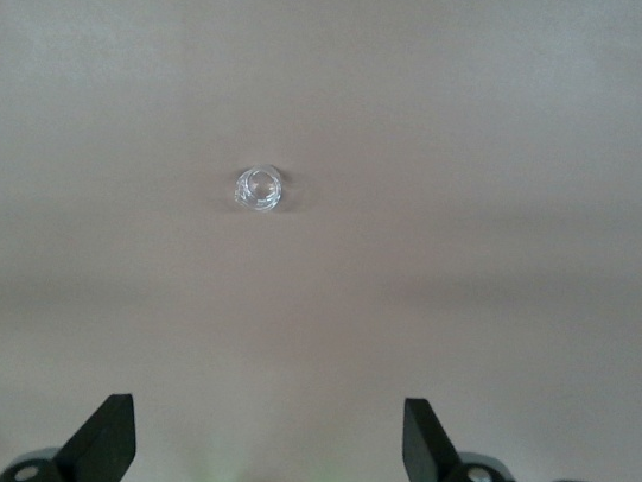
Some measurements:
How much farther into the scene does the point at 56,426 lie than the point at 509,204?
9 cm

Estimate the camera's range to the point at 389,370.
63 cm

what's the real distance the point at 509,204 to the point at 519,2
22 cm

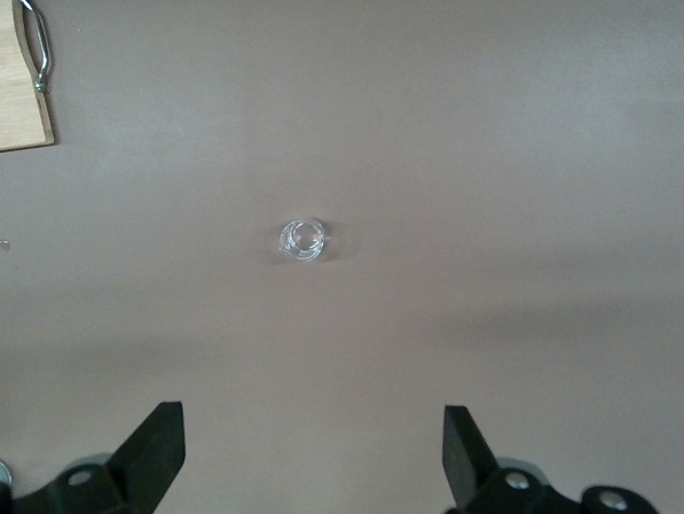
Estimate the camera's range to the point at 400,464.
62 cm

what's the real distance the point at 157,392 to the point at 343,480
29 cm

